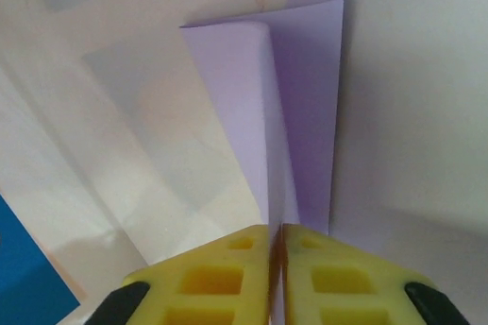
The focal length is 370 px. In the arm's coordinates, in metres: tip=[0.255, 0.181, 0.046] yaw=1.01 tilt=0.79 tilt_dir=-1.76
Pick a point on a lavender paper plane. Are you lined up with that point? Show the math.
Lavender paper plane: pixel (256, 58)
Where the gripper would land if lowered vertically: (361, 160)
Offset right in the image ≈ -0.040 m
Offset up in the image ≈ 0.021 m
Image right, in the arm's axes = (cos(yaw), sin(yaw)) = (cos(1.01), sin(1.01)) = (0.532, 0.847)
Image up, in the arm's axes = (-sin(yaw), cos(yaw)) = (-0.847, 0.532)
Move = offset right * image right + offset up * image up = -0.040 * (0.532, 0.847) + 0.021 * (-0.847, 0.532) = (-0.039, -0.023) m
New position = tip + move = (0.255, 0.181) + (-0.039, -0.023) = (0.216, 0.158) m
Distance to move = sqrt((-0.039)^2 + (-0.023)^2) = 0.045 m
Lined up (within 0.02 m)? 0.045 >= 0.02, so no
